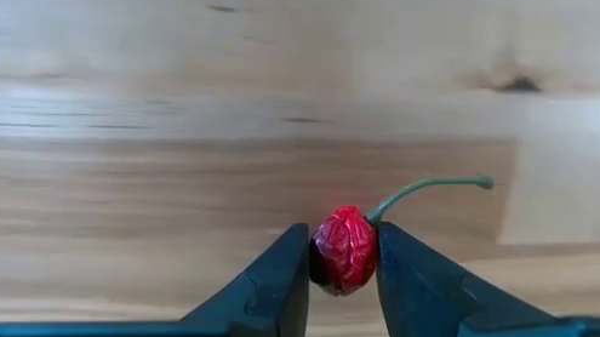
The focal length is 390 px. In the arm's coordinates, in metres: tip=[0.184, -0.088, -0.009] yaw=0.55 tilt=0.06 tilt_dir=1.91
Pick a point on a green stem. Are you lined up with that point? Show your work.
Green stem: at (430, 182)
Spot straight below the gripper: (348, 239)
Gap right in the image ~ 0.024 m
Gap up in the image ~ 0.013 m
Image right, in the arm's axes = (cos(yaw), sin(yaw)) = (cos(0.55), sin(0.55)) = (0.853, 0.523)
Image up, in the arm's axes = (-sin(yaw), cos(yaw)) = (-0.523, 0.853)
Move = gap right * image right + gap up * image up = 0.024 * (0.853, 0.523) + 0.013 * (-0.523, 0.853) = (0.014, 0.024) m
Target = tip + move = (0.184, -0.088) + (0.014, 0.024) = (0.198, -0.064) m
Distance to move = sqrt(0.014**2 + 0.024**2) = 0.028 m
Lined up (within 0.02 m)? 0.028 >= 0.02, so no
